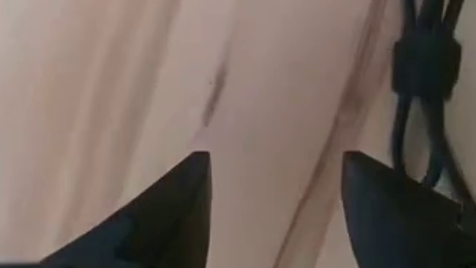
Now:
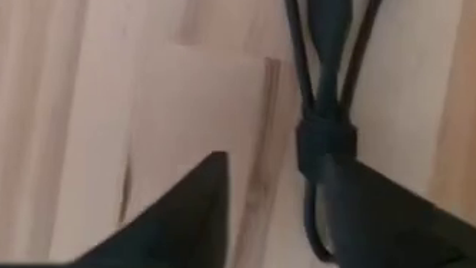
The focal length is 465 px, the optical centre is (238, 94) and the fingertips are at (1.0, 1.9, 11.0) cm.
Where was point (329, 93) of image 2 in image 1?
[434, 8]
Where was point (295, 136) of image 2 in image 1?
[393, 54]
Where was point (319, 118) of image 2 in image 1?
[419, 34]
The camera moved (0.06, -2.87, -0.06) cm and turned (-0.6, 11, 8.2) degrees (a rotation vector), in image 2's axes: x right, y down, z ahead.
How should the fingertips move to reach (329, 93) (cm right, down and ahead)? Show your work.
Match in image 1: (434, 8)
Lens distortion: small
Corrected for the turn = (434, 8) rotated by (0.6, -11, -8.2) degrees = (323, -12)
Disparity in y = -12 − 93 = -105 px
Pixels from centre = -12 − 94 = -106 px
Depth = (focal length × move down − pixels from centre × move ahead) / disparity = (465 × (-2.87) − (-106) × (-0.06)) / (-105) = (-1334.55 − 6.36) / (-105) = -1340.91 / (-105) = 12.8 cm
Right of the camera = (x − centre x) × depth / focal length = (329 − 238) × 12.8 / 465 = 2.5 cm
Down from the camera = (y − centre y) × depth / focal length = (93 − 94) × 12.8 / 465 = 0.0 cm
From the fingertips = (right, down, depth) − fingertips = (2.5, 0.0, 12.8) − (1.0, 1.9, 11.0) = (1.5, -1.9, 1.8) cm
Between the fingers? no
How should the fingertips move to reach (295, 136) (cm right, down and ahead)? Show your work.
Match in image 1: (393, 54)
Lens distortion: small
Corrected for the turn = (393, 54) rotated by (0.6, -11, -8.2) degrees = (292, 36)
Disparity in y = 36 − 136 = -100 px
Pixels from centre = 36 − 94 = -58 px
Depth = (focal length × move down − pixels from centre × move ahead) / disparity = (465 × (-2.87) − (-58) × (-0.06)) / (-100) = (-1334.55 − 3.48) / (-100) = -1338.03 / (-100) = 13.4 cm
Right of the camera = (x − centre x) × depth / focal length = (295 − 238) × 13.4 / 465 = 1.6 cm
Down from the camera = (y − centre y) × depth / focal length = (136 − 94) × 13.4 / 465 = 1.2 cm
From the fingertips = (right, down, depth) − fingertips = (1.6, 1.2, 13.4) − (1.0, 1.9, 11.0) = (0.6, -0.7, 2.4) cm
Between the fingers? no
